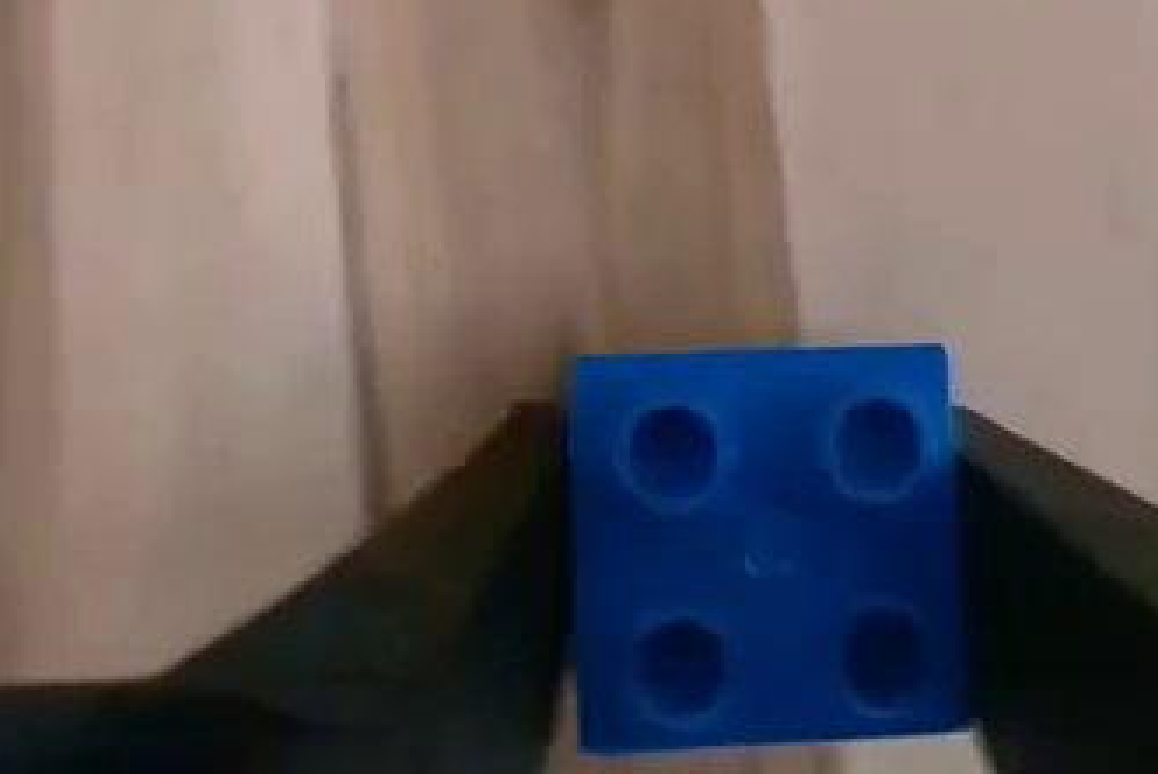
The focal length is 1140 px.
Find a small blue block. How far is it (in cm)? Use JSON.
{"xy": [760, 460], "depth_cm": 8.7}
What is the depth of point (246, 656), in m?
0.061
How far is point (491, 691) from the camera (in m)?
0.072
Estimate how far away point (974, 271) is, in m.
0.112
